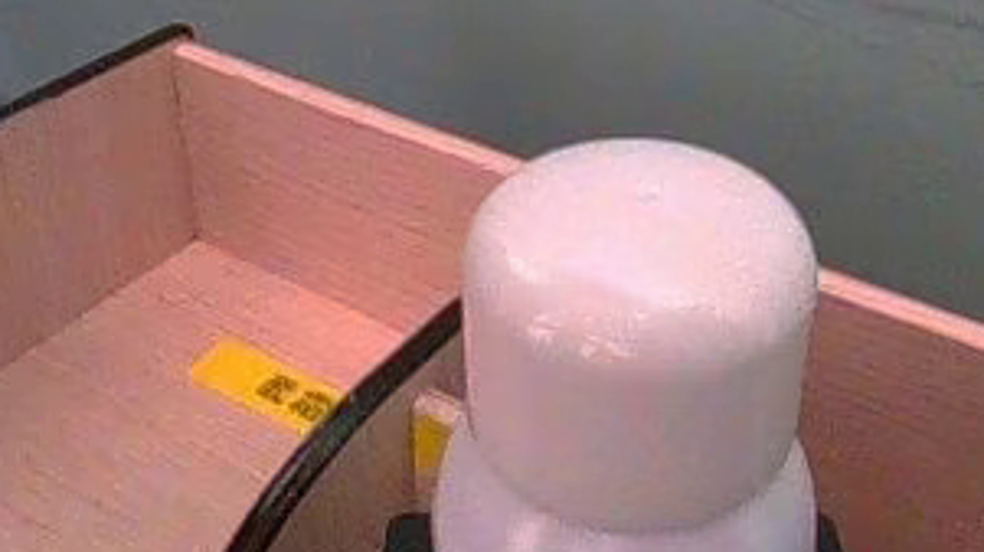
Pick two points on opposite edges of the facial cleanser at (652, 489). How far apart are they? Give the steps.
True size ≈ 3.9 cm
Edge pixels: (436, 489), (812, 489)
Size in the image = 812 - 436 = 376 px
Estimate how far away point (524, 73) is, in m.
0.349
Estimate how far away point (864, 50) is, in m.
0.285
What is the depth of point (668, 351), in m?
0.109
